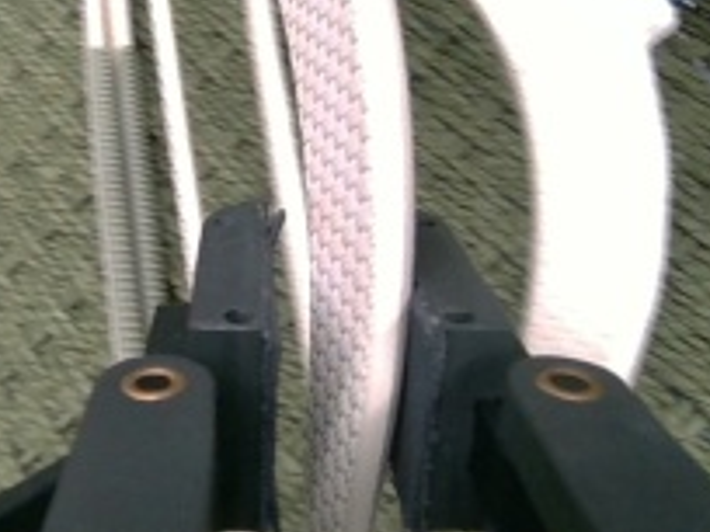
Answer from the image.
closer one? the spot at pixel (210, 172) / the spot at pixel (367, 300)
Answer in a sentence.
The spot at pixel (367, 300) is in front.
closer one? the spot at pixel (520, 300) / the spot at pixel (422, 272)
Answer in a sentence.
The spot at pixel (422, 272) is in front.
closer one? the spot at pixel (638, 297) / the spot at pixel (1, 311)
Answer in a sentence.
The spot at pixel (638, 297) is in front.
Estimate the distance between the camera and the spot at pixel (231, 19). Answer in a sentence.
It's roughly 22.0 centimeters from the lens.
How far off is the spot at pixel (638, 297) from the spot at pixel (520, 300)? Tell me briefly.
7.8 centimeters or so.
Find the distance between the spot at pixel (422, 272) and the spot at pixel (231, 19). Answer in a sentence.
It comes to 15.9 centimeters.
